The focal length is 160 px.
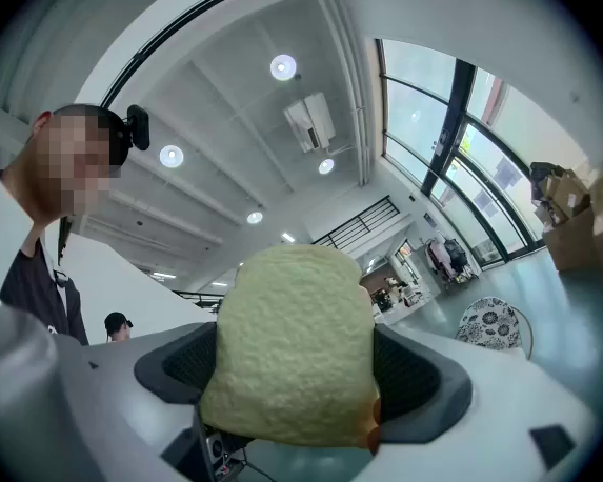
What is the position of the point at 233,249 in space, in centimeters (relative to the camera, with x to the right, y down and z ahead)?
(-284.3, 36.0, 623.6)

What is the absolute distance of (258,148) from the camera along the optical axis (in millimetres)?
4275

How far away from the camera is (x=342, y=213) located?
5.816 m

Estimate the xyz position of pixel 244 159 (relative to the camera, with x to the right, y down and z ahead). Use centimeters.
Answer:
(-167.3, -247.9, 433.3)

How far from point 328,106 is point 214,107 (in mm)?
2973

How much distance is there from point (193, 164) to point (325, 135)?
382.9 cm

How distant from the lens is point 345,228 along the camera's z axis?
560.7 cm

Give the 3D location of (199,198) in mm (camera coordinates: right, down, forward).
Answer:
(-3137, -1360, 4296)

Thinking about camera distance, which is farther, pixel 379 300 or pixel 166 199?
pixel 379 300

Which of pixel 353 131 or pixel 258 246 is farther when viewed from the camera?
pixel 258 246

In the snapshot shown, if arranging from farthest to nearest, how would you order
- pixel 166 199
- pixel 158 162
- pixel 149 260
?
pixel 149 260, pixel 166 199, pixel 158 162

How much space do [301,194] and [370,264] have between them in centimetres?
427.5

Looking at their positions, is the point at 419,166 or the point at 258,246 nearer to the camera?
the point at 419,166

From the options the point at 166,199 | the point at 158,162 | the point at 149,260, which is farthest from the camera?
the point at 149,260

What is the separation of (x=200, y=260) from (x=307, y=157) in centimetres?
633.1

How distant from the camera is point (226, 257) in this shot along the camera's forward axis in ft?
20.428

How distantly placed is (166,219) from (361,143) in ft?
21.496

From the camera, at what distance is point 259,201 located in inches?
221.21

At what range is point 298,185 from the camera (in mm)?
5933

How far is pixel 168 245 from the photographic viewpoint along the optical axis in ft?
16.264

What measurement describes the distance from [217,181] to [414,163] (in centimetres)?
574.6

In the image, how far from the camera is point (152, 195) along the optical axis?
3.458m

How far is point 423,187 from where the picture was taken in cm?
377.0
